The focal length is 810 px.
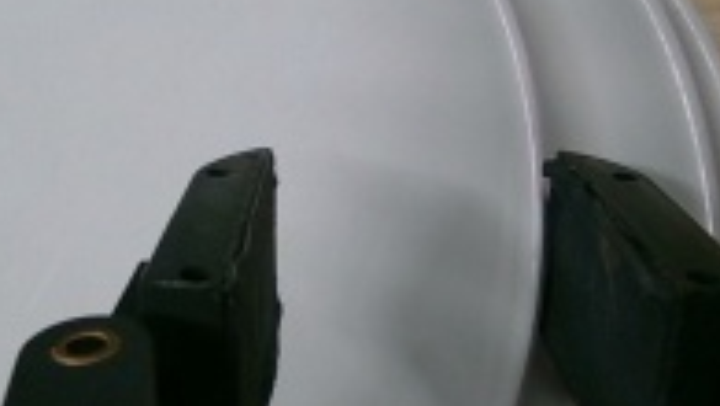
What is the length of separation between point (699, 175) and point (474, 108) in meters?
0.032

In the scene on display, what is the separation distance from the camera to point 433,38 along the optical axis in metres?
0.123

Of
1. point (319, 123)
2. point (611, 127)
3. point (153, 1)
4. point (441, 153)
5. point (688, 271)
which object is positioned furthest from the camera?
point (153, 1)

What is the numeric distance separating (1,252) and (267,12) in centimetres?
8.4

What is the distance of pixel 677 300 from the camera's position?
0.069m

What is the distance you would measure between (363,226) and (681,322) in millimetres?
65

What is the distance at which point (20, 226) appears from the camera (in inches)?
7.31

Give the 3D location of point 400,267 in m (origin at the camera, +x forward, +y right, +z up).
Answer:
(0.118, 0.006, -0.009)

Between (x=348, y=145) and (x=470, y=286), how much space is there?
0.043 metres

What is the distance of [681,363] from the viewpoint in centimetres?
7.1

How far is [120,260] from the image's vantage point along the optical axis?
17.1cm

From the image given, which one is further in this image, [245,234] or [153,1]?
[153,1]

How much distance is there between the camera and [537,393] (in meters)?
0.093

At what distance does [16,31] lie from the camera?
0.647 ft

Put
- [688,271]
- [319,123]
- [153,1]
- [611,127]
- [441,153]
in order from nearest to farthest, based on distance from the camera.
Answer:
[688,271]
[611,127]
[441,153]
[319,123]
[153,1]

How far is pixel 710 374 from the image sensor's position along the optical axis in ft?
0.234

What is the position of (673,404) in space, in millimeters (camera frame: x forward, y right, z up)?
(72, 28, -18)

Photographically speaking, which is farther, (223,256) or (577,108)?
(577,108)

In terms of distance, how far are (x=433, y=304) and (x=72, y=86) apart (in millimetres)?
121

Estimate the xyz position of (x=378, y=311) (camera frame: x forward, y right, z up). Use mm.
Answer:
(117, 3, -16)

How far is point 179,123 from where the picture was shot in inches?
6.89

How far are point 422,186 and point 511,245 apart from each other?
2.3cm

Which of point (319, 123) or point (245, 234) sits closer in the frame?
point (245, 234)
